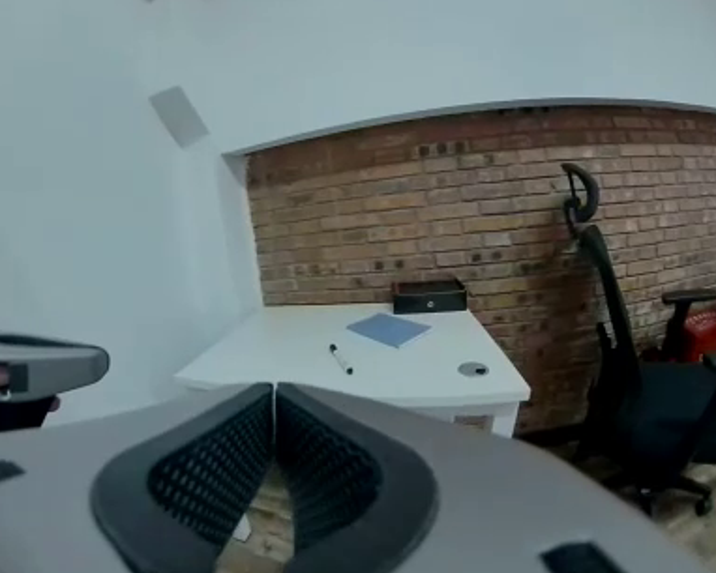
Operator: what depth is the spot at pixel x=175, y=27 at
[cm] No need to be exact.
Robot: 68 centimetres, roughly.
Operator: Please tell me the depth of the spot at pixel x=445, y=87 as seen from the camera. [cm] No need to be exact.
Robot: It's roughly 81 centimetres from the lens.
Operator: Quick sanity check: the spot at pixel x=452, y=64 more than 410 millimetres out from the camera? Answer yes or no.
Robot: Yes.
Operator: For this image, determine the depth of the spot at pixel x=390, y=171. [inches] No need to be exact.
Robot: 40 inches or so.
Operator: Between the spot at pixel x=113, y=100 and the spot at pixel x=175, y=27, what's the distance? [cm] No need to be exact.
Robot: approx 50 centimetres
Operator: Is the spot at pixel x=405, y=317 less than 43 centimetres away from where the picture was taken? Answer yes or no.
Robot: No.
